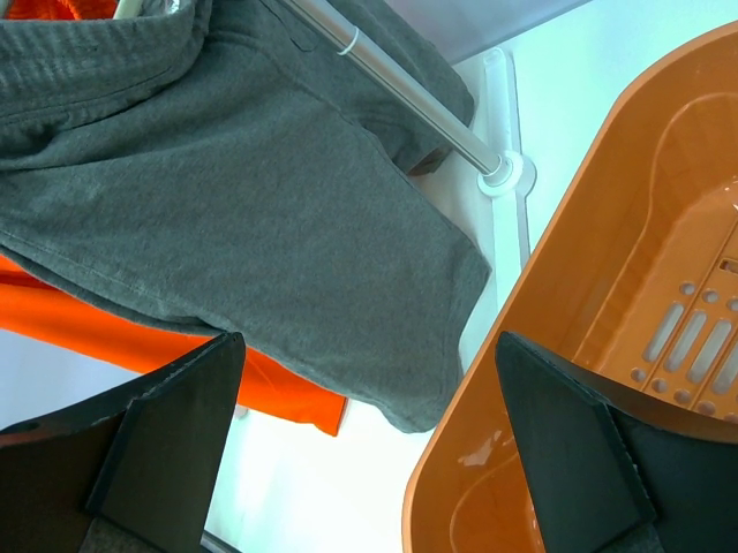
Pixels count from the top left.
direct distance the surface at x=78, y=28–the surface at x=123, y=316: 16 centimeters
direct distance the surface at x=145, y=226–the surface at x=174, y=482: 22 centimeters
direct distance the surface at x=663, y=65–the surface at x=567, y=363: 24 centimeters
